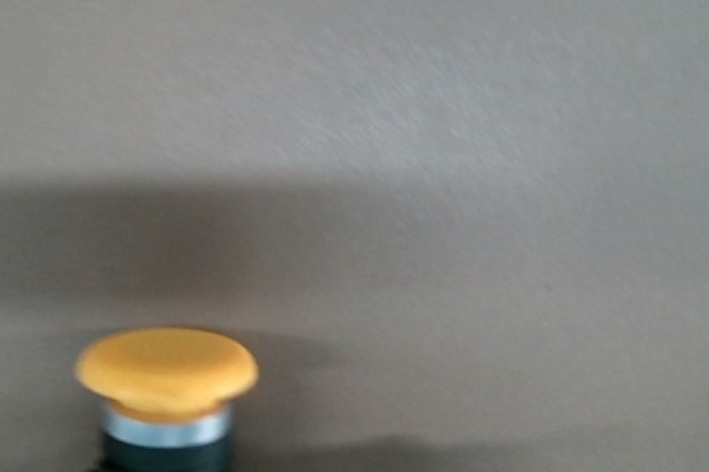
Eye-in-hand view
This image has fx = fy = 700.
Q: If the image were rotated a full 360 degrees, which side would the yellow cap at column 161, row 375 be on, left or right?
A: left
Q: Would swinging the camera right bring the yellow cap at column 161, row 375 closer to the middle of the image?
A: no
